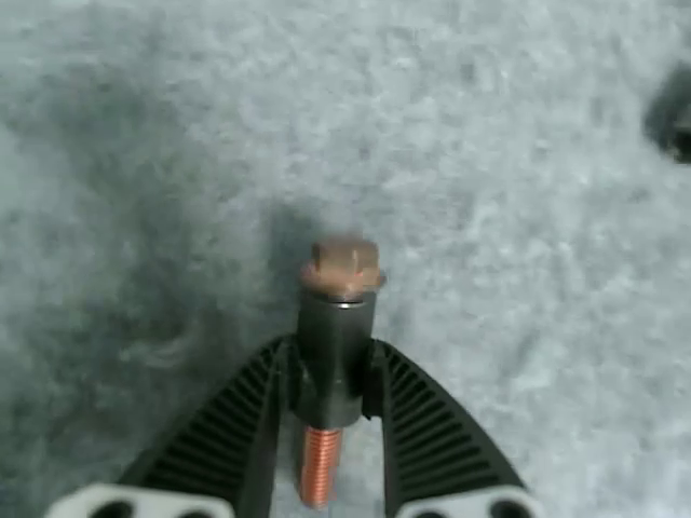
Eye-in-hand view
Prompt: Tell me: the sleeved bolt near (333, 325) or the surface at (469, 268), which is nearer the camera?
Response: sleeved bolt near (333, 325)

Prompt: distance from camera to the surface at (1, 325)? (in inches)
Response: 5.4

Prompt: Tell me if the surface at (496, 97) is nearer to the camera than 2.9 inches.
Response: no

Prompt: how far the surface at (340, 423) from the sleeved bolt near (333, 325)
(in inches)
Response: 1.0

